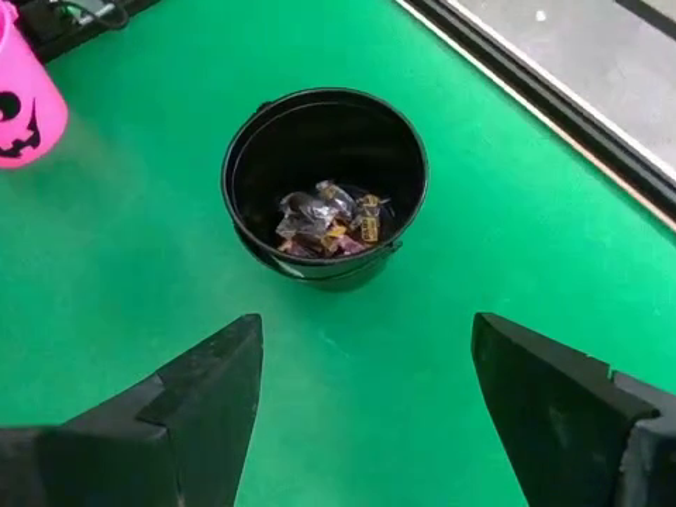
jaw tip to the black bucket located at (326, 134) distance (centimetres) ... 30.2
